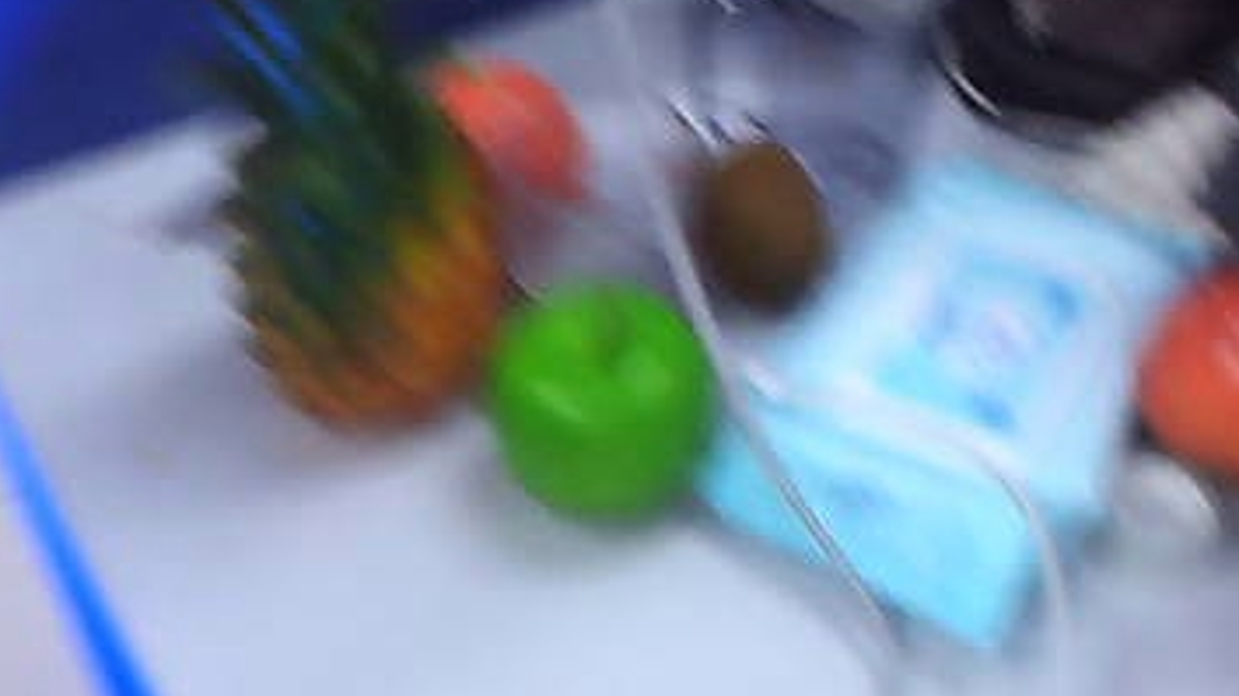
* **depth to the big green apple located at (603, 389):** 54.0 centimeters
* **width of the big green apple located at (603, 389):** 7.6 centimeters
